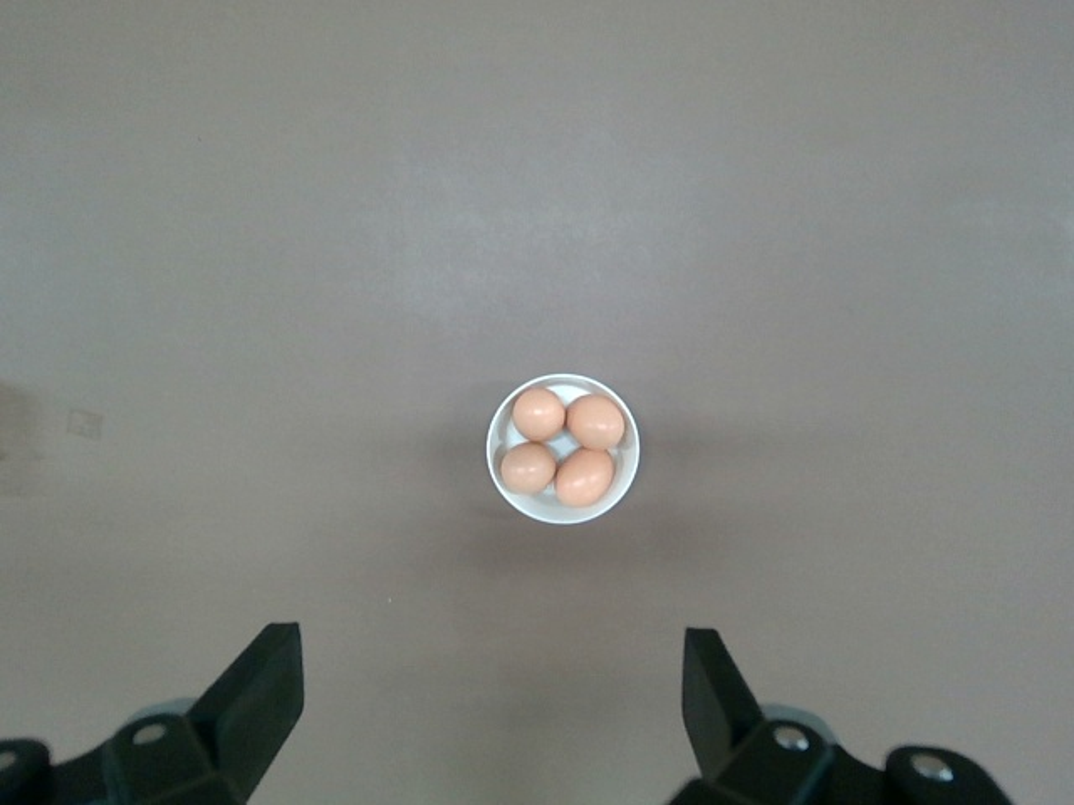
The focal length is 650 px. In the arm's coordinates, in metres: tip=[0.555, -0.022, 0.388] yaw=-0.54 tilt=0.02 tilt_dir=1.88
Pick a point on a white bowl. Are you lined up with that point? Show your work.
White bowl: at (563, 448)
Where the gripper would land: (531, 438)
Offset right in the picture ≈ 0.025 m
Offset up in the picture ≈ -0.013 m
Picture right, in the arm's axes = (cos(yaw), sin(yaw)) = (cos(-0.54), sin(-0.54)) = (0.858, -0.514)
Picture up, in the arm's axes = (-sin(yaw), cos(yaw)) = (0.514, 0.858)
Move = offset right · picture right + offset up · picture up = 0.025 · (0.858, -0.514) + (-0.013) · (0.514, 0.858) = (0.015, -0.024) m
Goal = tip + move = (0.555, -0.022) + (0.015, -0.024) = (0.570, -0.046) m
Distance to move = √(0.015² + (-0.024)²) = 0.028 m
Lined up (within 0.02 m)? 0.028 ≥ 0.02, so no
